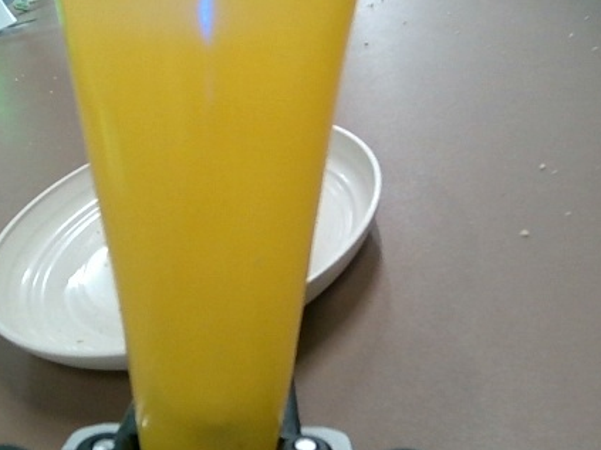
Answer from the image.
| camera distance difference the point at (524, 188) vs the point at (588, 273) | 0.054 meters |
